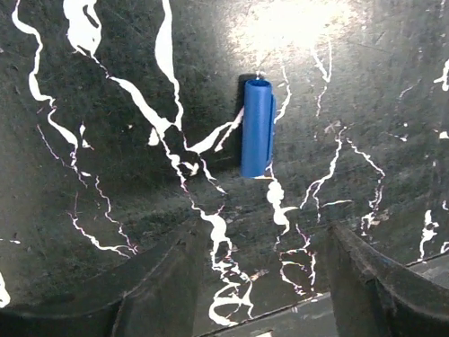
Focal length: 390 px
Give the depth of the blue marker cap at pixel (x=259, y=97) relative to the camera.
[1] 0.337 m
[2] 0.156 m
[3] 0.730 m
2
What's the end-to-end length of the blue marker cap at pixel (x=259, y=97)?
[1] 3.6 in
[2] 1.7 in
2
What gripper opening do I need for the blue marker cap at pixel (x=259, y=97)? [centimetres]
1.3 cm
